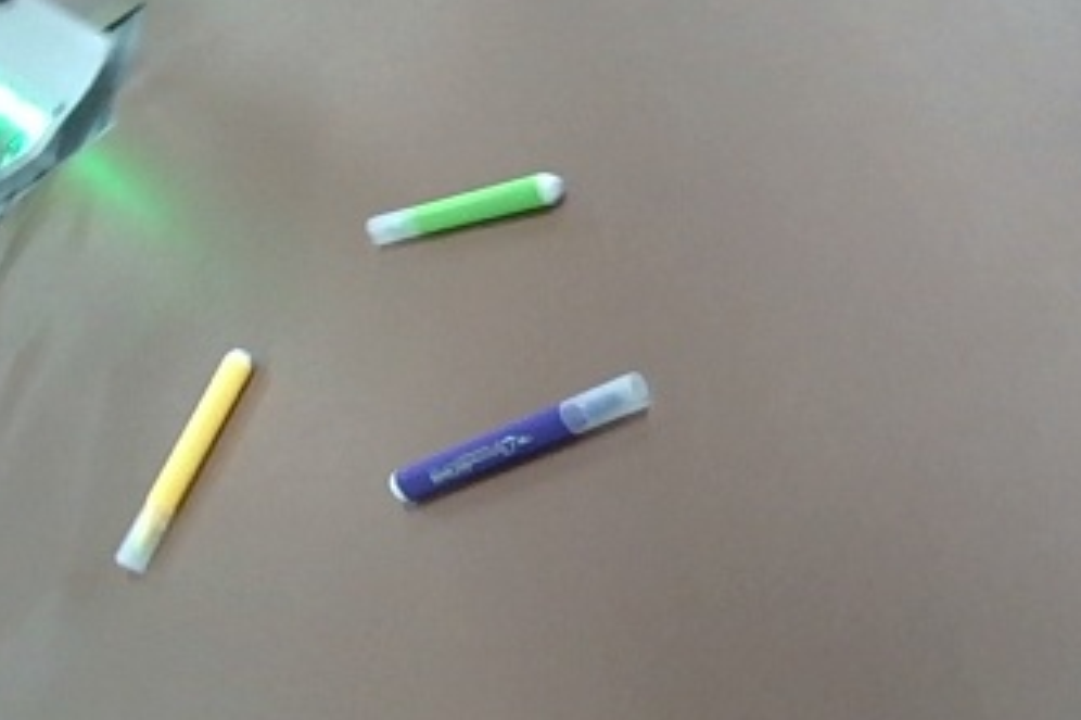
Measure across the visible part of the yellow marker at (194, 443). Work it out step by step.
Physical span ≈ 13.2 cm
Endpoints: (127, 567), (244, 353)
Span in pixels = √((244 - 127)² + (567 - 353)²) = 244 px
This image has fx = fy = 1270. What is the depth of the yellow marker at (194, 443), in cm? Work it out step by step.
Distance = focal length × physical span / span in pixels = 1270 × 13.2 / 244 = 68.7 cm
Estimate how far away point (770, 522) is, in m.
0.451
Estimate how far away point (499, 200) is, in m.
0.642
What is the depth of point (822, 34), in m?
0.579
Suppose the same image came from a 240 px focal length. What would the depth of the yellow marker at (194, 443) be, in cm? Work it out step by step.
Distance = focal length × physical span / span in pixels = 240 × 13.2 / 244 = 13.0 cm
